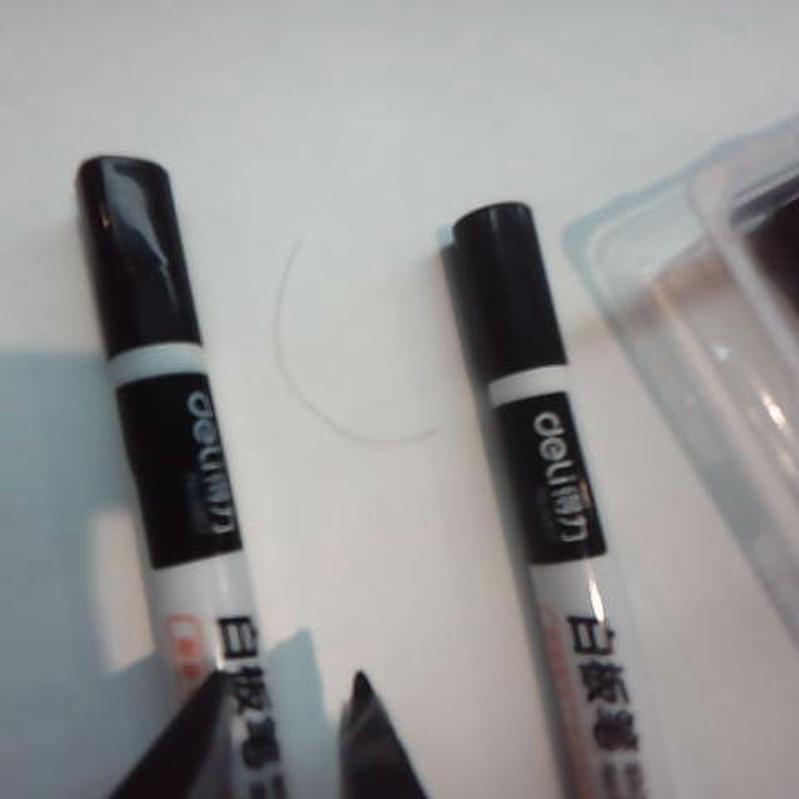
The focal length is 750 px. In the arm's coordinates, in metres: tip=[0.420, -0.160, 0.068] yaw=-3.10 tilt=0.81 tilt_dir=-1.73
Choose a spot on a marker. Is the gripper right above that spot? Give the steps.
Marker: pixel (510, 332)
Spot straight below the gripper: (273, 693)
Offset right in the image ≈ 0.037 m
Offset up in the image ≈ 0.058 m
Image right, in the arm's axes = (cos(yaw), sin(yaw)) = (cos(-3.10), sin(-3.10)) = (-0.999, -0.042)
Image up, in the arm's axes = (-sin(yaw), cos(yaw)) = (0.042, -0.999)
Move = offset right × image right + offset up × image up = 0.037 × (-0.999, -0.042) + 0.058 × (0.042, -0.999) = (-0.035, -0.059) m
Goal = tip + move = (0.420, -0.160) + (-0.035, -0.059) = (0.385, -0.219) m
Distance to move = √((-0.035)² + (-0.059)²) = 0.069 m
Lined up (within 0.02 m)? 0.069 ≥ 0.02, so no
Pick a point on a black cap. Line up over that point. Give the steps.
Black cap: pixel (125, 192)
Spot straight below the gripper: (273, 693)
Offset right in the image ≈ -0.027 m
Offset up in the image ≈ 0.072 m
Image right, in the arm's axes = (cos(yaw), sin(yaw)) = (cos(-3.10), sin(-3.10)) = (-0.999, -0.042)
Image up, in the arm's axes = (-sin(yaw), cos(yaw)) = (0.042, -0.999)
Move = offset right × image right + offset up × image up = -0.027 × (-0.999, -0.042) + 0.072 × (0.042, -0.999) = (0.030, -0.071) m
Goal = tip + move = (0.420, -0.160) + (0.030, -0.071) = (0.450, -0.231) m
Distance to move = √(0.030² + (-0.071)²) = 0.077 m
Already lined up (within 0.02 m)? 0.077 ≥ 0.02, so no
